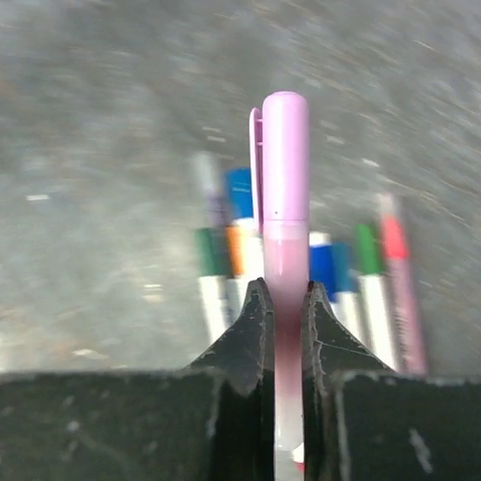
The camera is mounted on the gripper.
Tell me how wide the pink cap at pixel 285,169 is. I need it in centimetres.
Close to 1.4 cm.

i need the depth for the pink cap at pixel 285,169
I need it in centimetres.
Looks like 13.5 cm.

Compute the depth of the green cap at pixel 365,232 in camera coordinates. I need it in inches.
The depth is 10.2 in.

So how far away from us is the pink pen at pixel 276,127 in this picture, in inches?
It's roughly 5.3 in from the lens.

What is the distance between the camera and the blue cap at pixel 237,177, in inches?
Roughly 10.1 in from the viewpoint.

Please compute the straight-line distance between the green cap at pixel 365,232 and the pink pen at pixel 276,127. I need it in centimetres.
Estimated: 13.6 cm.

